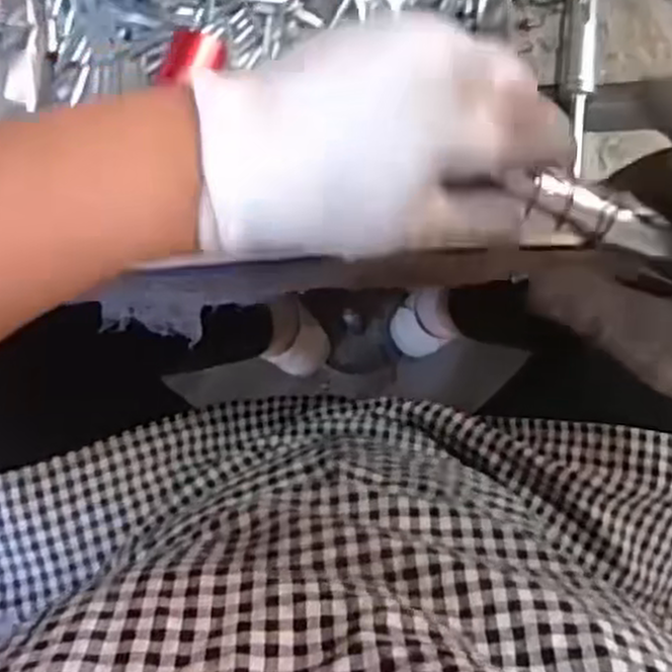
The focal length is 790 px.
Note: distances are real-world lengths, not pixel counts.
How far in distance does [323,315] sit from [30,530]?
1.695 feet

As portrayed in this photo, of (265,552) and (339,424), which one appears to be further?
(339,424)

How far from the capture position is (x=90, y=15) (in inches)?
16.92

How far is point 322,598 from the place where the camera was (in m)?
0.292

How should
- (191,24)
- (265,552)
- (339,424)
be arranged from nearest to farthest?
(265,552) → (191,24) → (339,424)

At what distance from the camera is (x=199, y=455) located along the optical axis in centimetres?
59.0

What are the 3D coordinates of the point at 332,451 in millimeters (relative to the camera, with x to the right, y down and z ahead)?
(0, 69, 506)

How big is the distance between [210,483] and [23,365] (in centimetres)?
20.4

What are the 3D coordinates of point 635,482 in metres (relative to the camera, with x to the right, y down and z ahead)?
(0.199, 0.094, 0.522)

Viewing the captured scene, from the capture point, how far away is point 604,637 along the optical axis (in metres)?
0.285

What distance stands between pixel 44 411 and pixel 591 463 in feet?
1.418

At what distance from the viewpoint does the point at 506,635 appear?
294mm

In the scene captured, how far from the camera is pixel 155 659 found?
26.9 cm

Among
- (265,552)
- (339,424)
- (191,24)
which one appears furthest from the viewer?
(339,424)

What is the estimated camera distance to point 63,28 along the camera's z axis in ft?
1.403

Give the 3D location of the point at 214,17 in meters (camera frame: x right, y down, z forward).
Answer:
(-0.065, -0.174, 0.421)

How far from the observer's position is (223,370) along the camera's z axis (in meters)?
1.073

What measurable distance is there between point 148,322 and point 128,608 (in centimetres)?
21.7

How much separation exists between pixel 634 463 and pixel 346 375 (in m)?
0.531

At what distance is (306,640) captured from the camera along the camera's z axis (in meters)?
0.278

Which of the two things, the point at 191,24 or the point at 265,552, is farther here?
the point at 191,24
